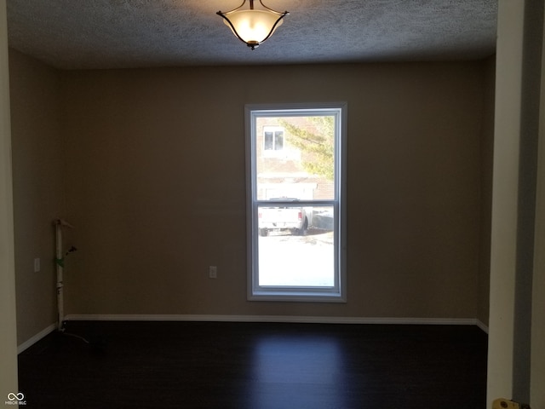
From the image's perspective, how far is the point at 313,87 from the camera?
3.38 metres

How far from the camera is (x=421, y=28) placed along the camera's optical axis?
2564 mm

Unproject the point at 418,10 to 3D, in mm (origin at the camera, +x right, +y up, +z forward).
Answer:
(1000, 1326, 2291)

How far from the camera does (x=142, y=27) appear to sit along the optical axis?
252cm

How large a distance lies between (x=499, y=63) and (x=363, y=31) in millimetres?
2326

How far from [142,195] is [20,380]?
1813 millimetres

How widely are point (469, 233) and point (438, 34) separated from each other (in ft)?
6.20

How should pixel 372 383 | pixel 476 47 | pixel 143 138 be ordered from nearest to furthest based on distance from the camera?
pixel 372 383 → pixel 476 47 → pixel 143 138

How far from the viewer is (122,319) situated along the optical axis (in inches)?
140

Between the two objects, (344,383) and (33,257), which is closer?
(344,383)

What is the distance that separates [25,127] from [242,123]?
76.9 inches

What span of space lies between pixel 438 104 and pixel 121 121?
10.6 feet

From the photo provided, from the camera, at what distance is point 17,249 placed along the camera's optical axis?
2898mm

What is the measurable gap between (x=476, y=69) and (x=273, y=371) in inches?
131

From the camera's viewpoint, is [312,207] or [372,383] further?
[312,207]

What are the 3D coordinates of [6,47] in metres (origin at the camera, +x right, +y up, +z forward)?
(-0.47, 0.28, 0.59)

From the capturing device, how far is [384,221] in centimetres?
339

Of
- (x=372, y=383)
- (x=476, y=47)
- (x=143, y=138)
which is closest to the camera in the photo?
(x=372, y=383)

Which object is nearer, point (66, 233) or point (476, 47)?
point (476, 47)

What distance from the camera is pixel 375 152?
11.0 feet

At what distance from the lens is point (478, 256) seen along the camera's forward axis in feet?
11.0

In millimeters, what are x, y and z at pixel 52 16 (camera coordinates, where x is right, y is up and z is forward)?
(-1542, 1315, 2344)

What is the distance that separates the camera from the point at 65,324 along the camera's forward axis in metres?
3.47
